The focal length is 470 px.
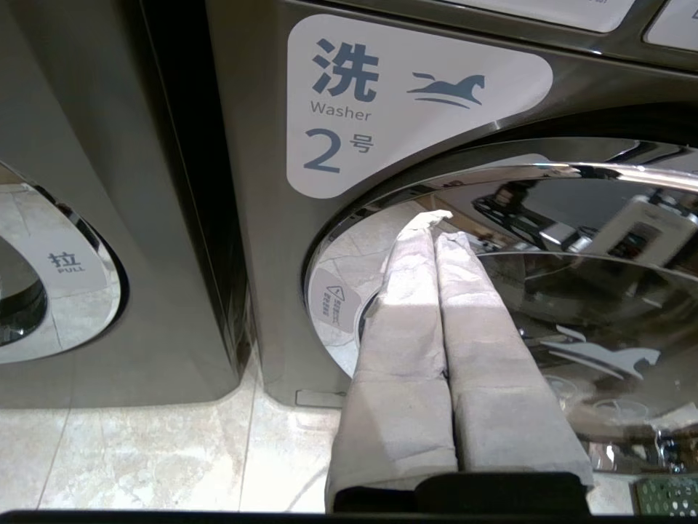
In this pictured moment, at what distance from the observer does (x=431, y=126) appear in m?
0.306

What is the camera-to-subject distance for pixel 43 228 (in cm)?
43.0

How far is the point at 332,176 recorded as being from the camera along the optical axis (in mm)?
356

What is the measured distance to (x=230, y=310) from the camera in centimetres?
74.1

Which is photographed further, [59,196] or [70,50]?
[59,196]

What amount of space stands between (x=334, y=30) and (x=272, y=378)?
68.9cm

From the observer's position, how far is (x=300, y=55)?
10.45 inches

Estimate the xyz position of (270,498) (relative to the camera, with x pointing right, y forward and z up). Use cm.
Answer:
(-15.4, 91.4, -45.2)

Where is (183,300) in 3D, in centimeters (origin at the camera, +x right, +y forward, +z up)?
(-20.9, 61.0, -4.9)

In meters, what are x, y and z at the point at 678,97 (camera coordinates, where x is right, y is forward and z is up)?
(0.200, 0.275, 0.100)

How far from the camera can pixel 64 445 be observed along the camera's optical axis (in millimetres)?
941

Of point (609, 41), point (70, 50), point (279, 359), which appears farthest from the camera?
point (279, 359)

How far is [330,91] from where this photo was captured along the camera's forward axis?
0.940 ft

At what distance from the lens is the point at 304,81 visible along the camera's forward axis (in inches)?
11.09

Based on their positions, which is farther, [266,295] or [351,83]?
[266,295]

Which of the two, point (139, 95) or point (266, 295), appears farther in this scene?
point (266, 295)

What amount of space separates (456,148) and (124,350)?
592mm

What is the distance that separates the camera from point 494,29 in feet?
0.790

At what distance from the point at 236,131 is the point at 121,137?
89 millimetres

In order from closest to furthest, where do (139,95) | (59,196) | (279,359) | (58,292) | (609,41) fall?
(609,41), (139,95), (59,196), (58,292), (279,359)

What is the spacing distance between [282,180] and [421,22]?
164 mm

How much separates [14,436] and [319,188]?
0.924 metres

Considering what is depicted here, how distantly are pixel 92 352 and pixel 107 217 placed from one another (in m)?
0.355
